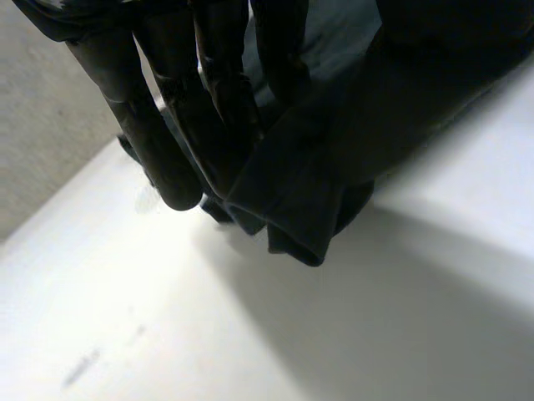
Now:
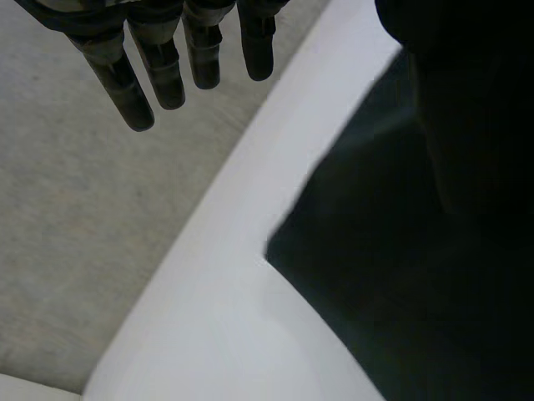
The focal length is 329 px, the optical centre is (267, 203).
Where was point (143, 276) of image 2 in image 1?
[49, 187]
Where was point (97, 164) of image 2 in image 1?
[23, 74]
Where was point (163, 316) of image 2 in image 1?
[60, 213]
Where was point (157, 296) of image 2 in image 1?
[58, 202]
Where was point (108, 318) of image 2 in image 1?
[5, 218]
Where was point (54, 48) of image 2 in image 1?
out of view
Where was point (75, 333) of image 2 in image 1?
out of view
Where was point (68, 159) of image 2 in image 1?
out of view
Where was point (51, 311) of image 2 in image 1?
out of view
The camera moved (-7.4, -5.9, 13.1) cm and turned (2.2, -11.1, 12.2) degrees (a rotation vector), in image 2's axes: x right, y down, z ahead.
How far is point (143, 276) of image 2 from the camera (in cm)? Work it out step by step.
Match in image 1: (49, 187)
Lens distortion: small
Corrected for the turn = (49, 187) rotated by (-2.2, 11.1, -12.2) degrees = (133, 236)
Disparity in y = 236 − 276 = -40 px
Pixels from centre = 236 − 203 = 33 px
Depth = (focal length × move down − pixels from centre × move ahead) / disparity = (329 × (-5.9) − 33 × 13.1) / (-40) = (-1941.1 − 432.3) / (-40) = -2373.4 / (-40) = 59.3 cm
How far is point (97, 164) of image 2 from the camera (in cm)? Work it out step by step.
Match in image 1: (23, 74)
Lens distortion: small
Corrected for the turn = (23, 74) rotated by (-2.2, 11.1, -12.2) degrees = (95, 143)
Disparity in y = 143 − 164 = -21 px
Pixels from centre = 143 − 203 = -60 px
Depth = (focal length × move down − pixels from centre × move ahead) / disparity = (329 × (-5.9) − (-60) × 13.1) / (-21) = (-1941.1 − (-786)) / (-21) = -1155.1 / (-21) = 55.0 cm
